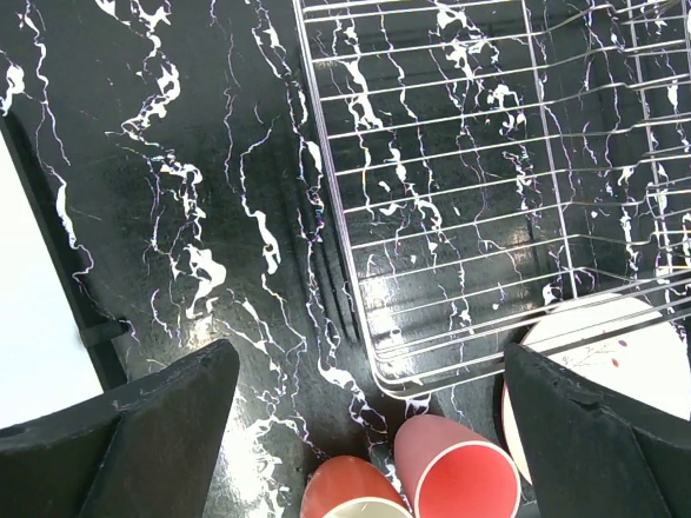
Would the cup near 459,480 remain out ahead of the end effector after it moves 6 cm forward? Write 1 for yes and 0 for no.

0

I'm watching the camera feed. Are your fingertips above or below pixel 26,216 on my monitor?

below

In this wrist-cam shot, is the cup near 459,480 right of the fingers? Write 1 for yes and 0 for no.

1

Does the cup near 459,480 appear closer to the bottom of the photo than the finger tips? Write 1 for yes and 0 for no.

1

